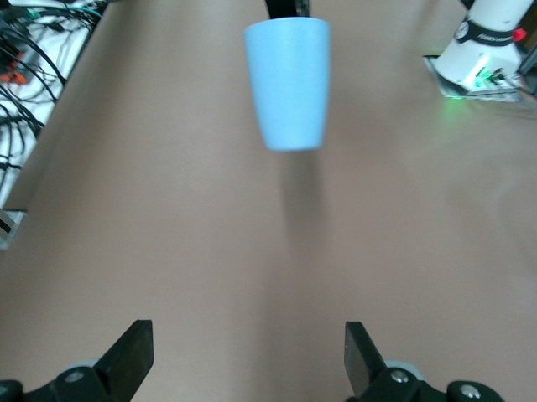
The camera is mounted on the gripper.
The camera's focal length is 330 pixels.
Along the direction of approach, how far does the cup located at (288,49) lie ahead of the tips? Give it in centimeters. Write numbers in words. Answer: fourteen centimetres
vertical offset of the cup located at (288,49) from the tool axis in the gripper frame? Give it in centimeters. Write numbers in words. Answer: nineteen centimetres up
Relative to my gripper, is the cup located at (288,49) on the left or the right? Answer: right
